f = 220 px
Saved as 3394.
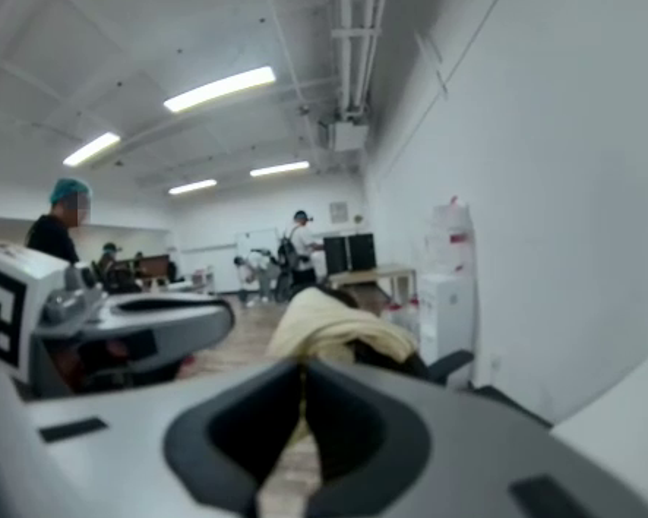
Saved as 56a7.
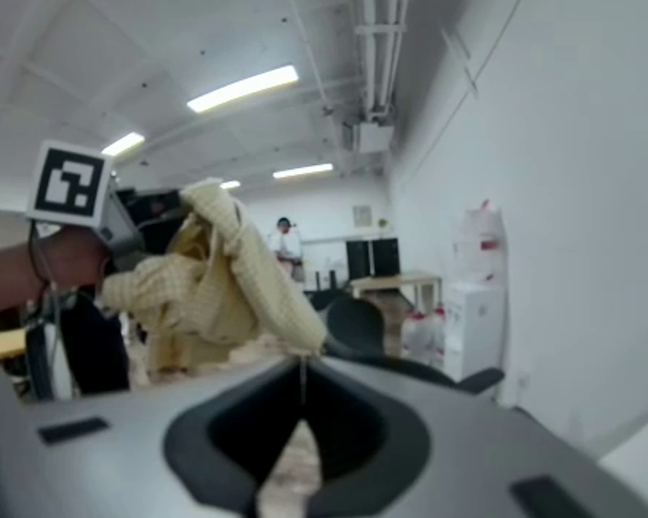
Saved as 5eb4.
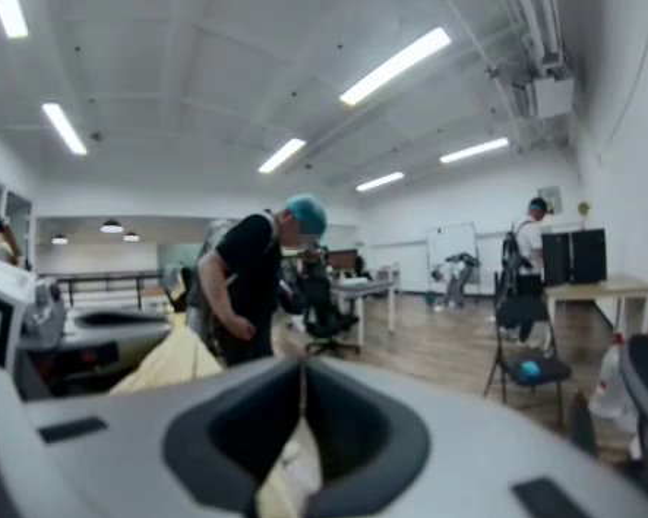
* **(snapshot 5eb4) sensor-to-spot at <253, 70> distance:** 231 cm
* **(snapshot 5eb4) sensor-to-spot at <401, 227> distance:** 588 cm
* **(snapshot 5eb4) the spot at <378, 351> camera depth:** 265 cm
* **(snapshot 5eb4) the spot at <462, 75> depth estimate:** 228 cm
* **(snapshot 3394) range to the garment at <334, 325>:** 28 cm
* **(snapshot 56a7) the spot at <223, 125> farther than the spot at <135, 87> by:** 115 cm
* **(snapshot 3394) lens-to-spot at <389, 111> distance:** 249 cm
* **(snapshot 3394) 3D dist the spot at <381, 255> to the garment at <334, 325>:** 431 cm
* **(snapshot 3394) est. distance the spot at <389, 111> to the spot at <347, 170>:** 314 cm
